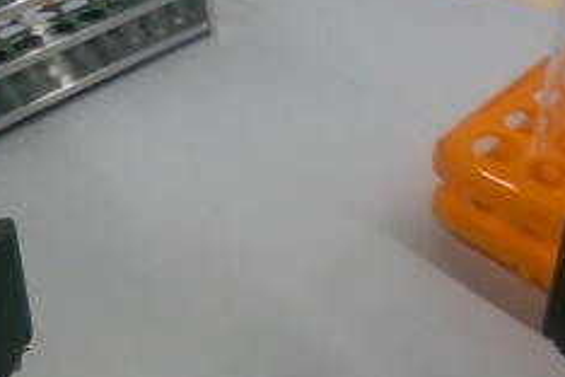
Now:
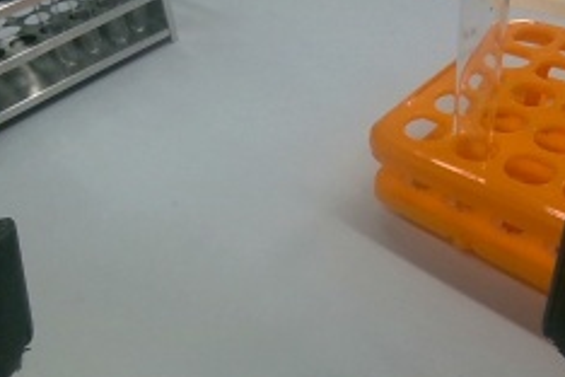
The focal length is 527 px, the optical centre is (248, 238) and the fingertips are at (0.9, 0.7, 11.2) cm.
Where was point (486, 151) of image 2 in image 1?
[561, 175]
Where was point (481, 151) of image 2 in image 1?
[555, 175]
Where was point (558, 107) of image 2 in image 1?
out of view
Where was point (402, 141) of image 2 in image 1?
[468, 158]
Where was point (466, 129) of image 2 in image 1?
[542, 151]
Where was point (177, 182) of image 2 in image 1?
[215, 186]
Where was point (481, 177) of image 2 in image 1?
[552, 203]
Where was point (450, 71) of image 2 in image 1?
[522, 86]
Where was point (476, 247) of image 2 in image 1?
[543, 278]
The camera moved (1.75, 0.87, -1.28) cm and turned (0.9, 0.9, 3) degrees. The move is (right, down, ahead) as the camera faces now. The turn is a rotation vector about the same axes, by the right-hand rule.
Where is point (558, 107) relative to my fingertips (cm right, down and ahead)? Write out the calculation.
In image 1: out of view, so can't triangulate
Depth ≈ 21.7 cm
Right of the camera ≈ 12.9 cm
Down from the camera ≈ -5.5 cm
Offset = (right, down, depth) − fingertips = (12.9, -5.5, 21.7) − (0.9, 0.7, 11.2) = (12.0, -6.2, 10.5) cm
Would the fingertips close on that exact spot? no
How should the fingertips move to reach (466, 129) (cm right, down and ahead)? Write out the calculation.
In image 1: (542, 151)
Lens distortion: small
Without the rotation = (542, 151) rotated by (-0.9, -0.9, -3) degrees = (526, 145)
Shift in x = 526 − 466 = 60 px
Pixels from centre = 526 − 248 = 278 px
Depth = (focal length × move right − pixels from centre × move ahead) / shift = (527 × 1.75 − 278 × (-1.28)) / 60 = (922.25 − (-355.84)) / 60 = 1278.09 / 60 = 21.3 cm
Right of the camera = (x − centre x) × depth / focal length = (466 − 248) × 21.3 / 527 = 8.8 cm
Down from the camera = (y − centre y) × depth / focal length = (129 − 238) × 21.3 / 527 = -4.4 cm
Offset = (right, down, depth) − fingertips = (8.8, -4.4, 21.3) − (0.9, 0.7, 11.2) = (7.9, -5.1, 10.1) cm
Would the fingertips close on that exact spot? no
